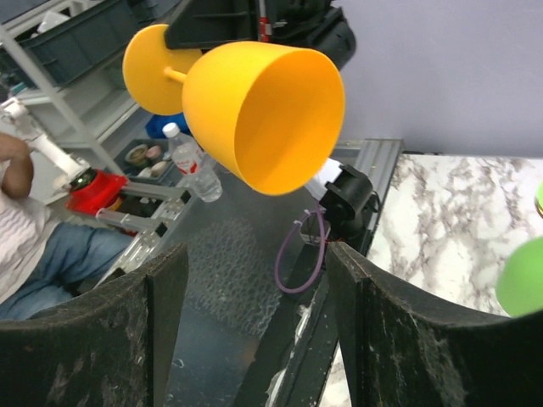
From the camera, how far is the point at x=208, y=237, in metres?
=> 0.791 metres
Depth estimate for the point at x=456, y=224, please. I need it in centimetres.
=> 60.9 centimetres
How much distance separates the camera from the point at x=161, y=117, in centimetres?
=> 260.7 centimetres
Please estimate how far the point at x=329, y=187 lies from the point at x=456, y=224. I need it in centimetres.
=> 25.5 centimetres
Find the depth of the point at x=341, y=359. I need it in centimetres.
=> 51.5 centimetres
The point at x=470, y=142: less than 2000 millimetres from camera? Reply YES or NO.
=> YES
